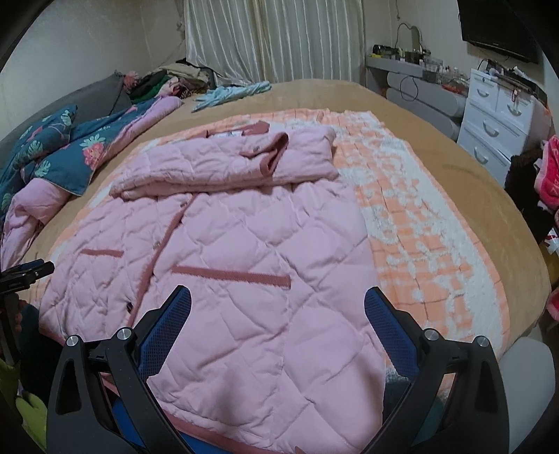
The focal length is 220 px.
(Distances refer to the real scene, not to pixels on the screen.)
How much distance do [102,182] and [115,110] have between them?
1.525 meters

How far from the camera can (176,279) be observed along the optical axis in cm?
22.5

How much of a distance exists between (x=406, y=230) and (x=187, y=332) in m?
0.306

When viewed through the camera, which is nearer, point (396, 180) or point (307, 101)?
point (396, 180)

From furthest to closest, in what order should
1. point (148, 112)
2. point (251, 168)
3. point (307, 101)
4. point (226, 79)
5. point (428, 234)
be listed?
point (226, 79) → point (148, 112) → point (307, 101) → point (251, 168) → point (428, 234)

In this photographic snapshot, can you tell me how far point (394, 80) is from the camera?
1.511 metres

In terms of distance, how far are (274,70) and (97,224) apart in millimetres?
2745

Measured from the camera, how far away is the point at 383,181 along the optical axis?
35.0cm

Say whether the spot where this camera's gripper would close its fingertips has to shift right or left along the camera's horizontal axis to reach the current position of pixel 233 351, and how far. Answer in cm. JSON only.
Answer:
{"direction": "left", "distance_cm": 4.1}

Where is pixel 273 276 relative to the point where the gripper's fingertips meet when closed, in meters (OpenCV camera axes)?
(-0.005, 0.013, 0.088)

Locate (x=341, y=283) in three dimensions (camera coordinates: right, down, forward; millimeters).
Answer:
(60, 52, 194)

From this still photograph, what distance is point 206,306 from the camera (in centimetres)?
19.7

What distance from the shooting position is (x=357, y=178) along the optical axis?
14.25 inches

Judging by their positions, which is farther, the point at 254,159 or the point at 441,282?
the point at 254,159

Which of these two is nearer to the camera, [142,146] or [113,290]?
[113,290]

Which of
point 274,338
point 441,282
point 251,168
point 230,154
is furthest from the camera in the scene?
point 230,154

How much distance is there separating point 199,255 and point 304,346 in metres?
0.165

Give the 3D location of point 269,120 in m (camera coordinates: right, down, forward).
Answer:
(-0.027, -0.364, 0.652)

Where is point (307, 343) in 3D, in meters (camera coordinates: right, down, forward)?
(0.024, 0.094, 0.158)

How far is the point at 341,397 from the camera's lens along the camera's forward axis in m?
0.112

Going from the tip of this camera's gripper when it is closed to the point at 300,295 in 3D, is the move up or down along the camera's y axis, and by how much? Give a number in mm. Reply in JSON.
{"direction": "down", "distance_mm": 28}

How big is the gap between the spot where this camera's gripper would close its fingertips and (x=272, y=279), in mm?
87

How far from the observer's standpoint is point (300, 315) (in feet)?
0.600

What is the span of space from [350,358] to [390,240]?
17.9 centimetres

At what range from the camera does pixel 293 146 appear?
38.3 centimetres

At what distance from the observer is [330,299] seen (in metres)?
0.185

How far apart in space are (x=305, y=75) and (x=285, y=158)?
8.647 feet
